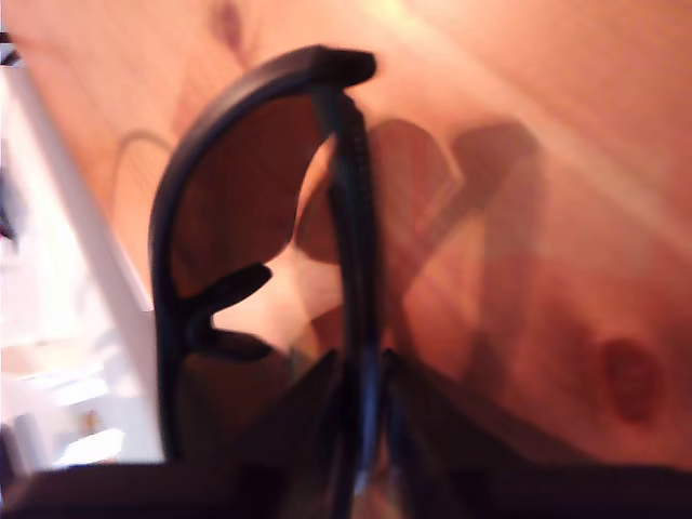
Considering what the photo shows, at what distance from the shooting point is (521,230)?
0.352 ft

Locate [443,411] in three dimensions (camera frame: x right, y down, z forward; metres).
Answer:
(0.018, 0.029, 0.095)

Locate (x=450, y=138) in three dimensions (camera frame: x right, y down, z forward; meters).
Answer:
(0.023, -0.029, 0.116)

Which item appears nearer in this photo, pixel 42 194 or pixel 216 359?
pixel 216 359

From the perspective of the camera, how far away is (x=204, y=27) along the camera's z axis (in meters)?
0.181

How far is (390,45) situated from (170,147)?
12.5cm

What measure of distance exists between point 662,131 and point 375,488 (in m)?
0.120

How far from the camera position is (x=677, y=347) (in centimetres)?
9.0

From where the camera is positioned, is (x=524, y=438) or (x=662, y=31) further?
(x=524, y=438)

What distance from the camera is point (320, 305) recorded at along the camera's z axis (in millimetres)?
158

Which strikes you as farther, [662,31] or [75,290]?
[75,290]

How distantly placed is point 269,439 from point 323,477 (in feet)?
0.084

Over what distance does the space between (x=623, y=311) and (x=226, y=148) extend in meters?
0.095

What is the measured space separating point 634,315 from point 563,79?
0.048 meters

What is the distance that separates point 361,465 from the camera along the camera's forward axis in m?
0.121

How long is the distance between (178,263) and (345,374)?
53 millimetres

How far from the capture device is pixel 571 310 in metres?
0.102

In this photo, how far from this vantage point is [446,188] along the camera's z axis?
119mm

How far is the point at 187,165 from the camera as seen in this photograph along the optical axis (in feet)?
0.370

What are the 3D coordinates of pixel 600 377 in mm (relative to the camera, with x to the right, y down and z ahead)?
(50, 24, 100)

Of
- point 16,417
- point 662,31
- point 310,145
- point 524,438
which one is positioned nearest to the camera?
point 662,31

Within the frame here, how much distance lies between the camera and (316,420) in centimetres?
9.3

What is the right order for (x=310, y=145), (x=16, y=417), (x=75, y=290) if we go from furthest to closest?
(x=16, y=417) → (x=75, y=290) → (x=310, y=145)
